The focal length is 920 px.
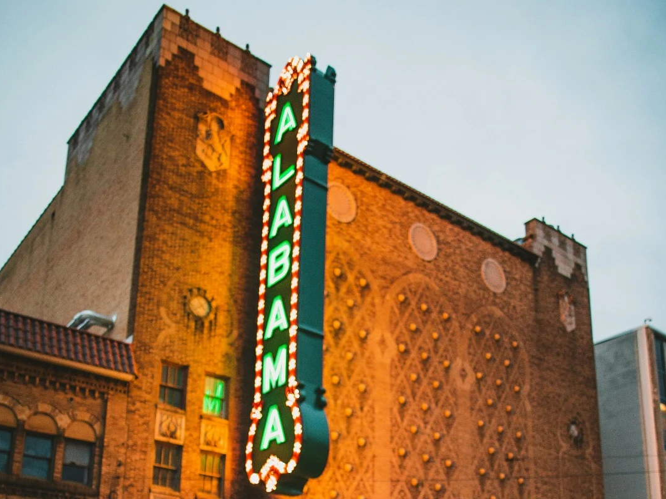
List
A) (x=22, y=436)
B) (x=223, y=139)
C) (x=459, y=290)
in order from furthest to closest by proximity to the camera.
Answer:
(x=459, y=290)
(x=223, y=139)
(x=22, y=436)

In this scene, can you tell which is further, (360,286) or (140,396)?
(360,286)

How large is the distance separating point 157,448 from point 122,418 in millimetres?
1290

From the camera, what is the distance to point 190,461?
23.7 metres

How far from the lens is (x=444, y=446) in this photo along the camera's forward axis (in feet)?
98.5

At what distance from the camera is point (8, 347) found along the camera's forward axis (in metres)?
21.2

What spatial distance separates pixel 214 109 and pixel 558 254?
17.4 meters

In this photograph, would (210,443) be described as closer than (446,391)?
Yes

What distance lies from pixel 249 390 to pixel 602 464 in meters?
20.1

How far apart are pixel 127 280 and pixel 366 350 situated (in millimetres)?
8098

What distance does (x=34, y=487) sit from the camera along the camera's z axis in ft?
69.0

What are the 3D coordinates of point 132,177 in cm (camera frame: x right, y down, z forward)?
(-586, -211, 2690)

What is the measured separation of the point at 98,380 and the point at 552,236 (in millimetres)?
22470

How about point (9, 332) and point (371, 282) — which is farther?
point (371, 282)

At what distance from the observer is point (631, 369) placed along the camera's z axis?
41836 mm

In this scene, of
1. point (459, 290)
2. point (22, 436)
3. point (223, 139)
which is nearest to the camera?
point (22, 436)

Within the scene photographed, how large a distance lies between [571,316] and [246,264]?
1661cm

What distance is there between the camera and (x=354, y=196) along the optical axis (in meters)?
31.1

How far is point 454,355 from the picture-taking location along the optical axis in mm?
31820

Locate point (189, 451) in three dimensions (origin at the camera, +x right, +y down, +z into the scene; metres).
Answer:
(-3.71, 5.23, 23.76)

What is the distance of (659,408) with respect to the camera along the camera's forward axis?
4068 centimetres

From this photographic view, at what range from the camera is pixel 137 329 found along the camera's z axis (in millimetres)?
24054

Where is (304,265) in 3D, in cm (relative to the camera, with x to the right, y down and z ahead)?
(-77, 42, 2453)
